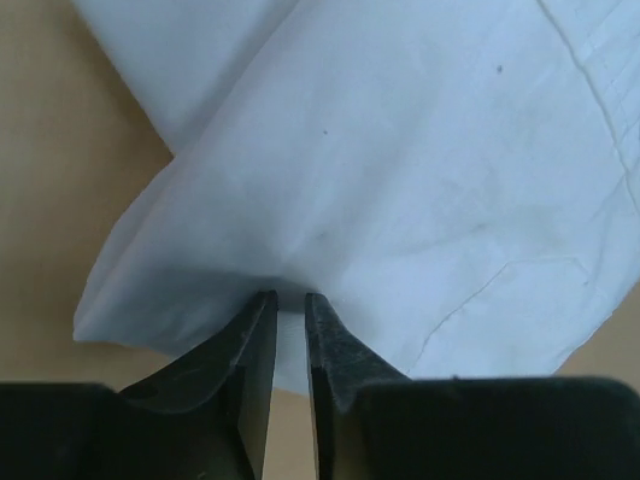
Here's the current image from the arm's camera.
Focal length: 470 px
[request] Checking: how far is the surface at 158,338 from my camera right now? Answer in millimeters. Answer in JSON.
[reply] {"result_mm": 129}
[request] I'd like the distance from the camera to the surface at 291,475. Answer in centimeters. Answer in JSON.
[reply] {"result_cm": 19.2}
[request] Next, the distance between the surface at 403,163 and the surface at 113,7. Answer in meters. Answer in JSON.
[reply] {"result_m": 0.088}
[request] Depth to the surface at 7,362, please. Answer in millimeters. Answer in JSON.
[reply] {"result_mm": 118}
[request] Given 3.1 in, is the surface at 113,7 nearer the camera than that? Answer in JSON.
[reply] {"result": false}
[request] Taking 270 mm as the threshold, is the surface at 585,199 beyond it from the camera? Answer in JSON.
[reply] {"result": false}
